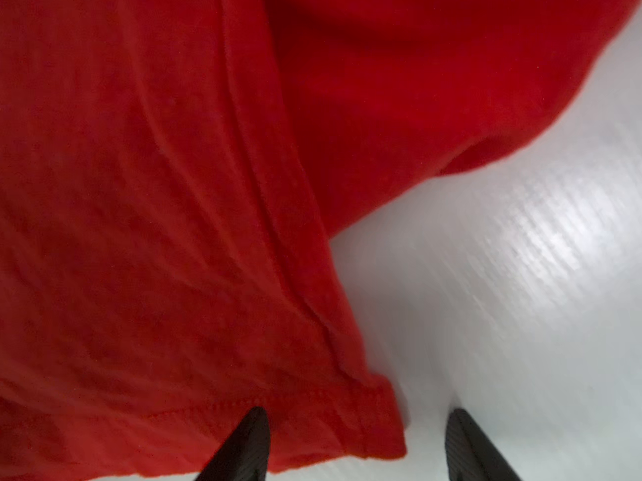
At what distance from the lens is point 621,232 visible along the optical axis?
63 millimetres

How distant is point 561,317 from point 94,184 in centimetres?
11.3

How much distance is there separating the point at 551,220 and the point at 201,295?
0.09 m

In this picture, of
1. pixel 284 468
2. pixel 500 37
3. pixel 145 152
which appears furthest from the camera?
pixel 284 468

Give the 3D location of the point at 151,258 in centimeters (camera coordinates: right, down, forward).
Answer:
(-4.3, 0.4, 9.0)

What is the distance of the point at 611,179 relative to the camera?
60mm

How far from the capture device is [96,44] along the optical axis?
7.7cm

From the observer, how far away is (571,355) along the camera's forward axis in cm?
7.2

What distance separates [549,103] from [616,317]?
0.05 meters

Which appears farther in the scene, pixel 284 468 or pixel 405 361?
pixel 284 468

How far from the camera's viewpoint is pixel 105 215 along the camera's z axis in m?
0.09

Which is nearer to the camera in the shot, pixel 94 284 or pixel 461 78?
pixel 461 78

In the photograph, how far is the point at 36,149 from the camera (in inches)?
3.37

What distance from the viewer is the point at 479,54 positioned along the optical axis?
0.201 feet

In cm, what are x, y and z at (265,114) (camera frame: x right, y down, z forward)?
(-1.1, -2.5, 7.1)

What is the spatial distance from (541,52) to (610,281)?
46mm

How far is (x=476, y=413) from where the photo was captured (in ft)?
0.27

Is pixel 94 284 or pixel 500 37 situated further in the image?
pixel 94 284

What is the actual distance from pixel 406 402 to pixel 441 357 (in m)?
0.02

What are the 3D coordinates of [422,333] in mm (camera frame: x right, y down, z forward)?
(25, 21, 79)

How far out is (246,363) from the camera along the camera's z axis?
0.09 metres

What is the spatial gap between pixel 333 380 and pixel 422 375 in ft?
0.08

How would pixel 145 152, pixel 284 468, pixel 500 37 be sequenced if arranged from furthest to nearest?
1. pixel 284 468
2. pixel 145 152
3. pixel 500 37
